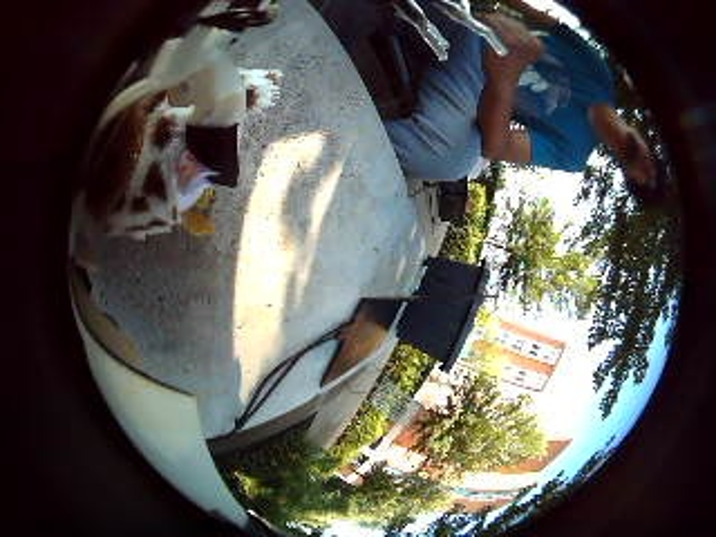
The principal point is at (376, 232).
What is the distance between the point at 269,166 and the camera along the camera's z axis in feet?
0.40

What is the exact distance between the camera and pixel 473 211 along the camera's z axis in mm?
4447

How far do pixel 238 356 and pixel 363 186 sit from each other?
27.6cm

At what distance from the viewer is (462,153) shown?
28.7 centimetres

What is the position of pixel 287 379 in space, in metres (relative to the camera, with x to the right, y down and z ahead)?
(-0.146, 0.223, 0.218)

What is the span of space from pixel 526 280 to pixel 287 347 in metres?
6.24

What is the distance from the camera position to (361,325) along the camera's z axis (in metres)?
0.36

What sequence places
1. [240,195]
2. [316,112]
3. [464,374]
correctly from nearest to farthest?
[240,195] < [316,112] < [464,374]

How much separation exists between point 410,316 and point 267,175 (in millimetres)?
776

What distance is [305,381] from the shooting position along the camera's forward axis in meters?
0.27

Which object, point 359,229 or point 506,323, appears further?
point 506,323

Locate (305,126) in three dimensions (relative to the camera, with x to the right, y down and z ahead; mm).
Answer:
(-66, -117, 133)

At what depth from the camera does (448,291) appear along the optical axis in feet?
2.24

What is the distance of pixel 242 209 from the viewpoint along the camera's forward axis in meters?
0.11

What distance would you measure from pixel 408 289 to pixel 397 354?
13.662ft

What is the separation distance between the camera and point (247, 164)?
0.10 metres

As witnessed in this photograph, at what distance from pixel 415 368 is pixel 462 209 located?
4.36 metres

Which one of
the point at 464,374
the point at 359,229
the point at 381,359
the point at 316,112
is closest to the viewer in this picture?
the point at 316,112

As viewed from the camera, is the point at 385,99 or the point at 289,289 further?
the point at 385,99

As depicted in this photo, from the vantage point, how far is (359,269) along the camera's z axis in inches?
11.90

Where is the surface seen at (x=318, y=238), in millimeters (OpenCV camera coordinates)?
(-66, -11, 198)

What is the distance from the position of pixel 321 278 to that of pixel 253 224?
0.12m

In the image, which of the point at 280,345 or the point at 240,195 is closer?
the point at 240,195
